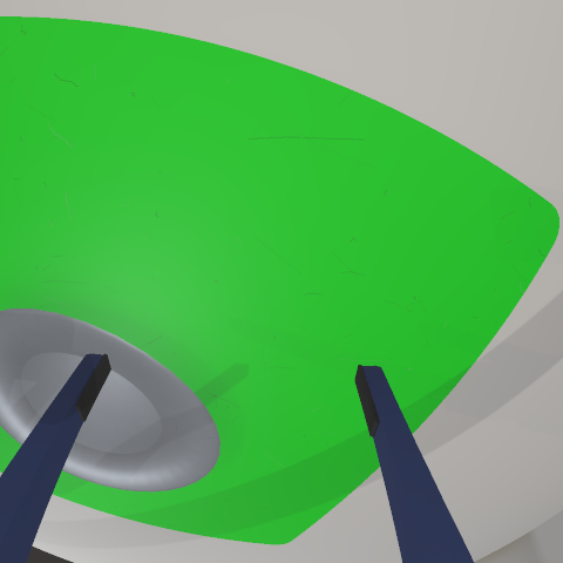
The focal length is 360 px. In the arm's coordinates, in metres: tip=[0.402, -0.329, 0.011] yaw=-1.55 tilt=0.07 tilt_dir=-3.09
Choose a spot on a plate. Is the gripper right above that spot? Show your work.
Plate: at (127, 416)
Going straight down, the gripper lands at: (239, 287)
Offset right in the image ≈ -0.074 m
Offset up in the image ≈ -0.098 m
Image right, in the arm's axes = (cos(yaw), sin(yaw)) = (cos(-1.55), sin(-1.55)) = (0.021, -1.000)
Image up, in the arm's axes = (-sin(yaw), cos(yaw)) = (1.000, 0.021)
Move = offset right × image right + offset up × image up = -0.074 × (0.021, -1.000) + (-0.098) × (1.000, 0.021) = (-0.100, 0.072) m
New position = tip + move = (0.402, -0.329) + (-0.100, 0.072) = (0.302, -0.257) m
Length of the move = √((-0.100)² + 0.072²) = 0.123 m
Lined up (within 0.02 m)? 0.123 ≥ 0.02, so no
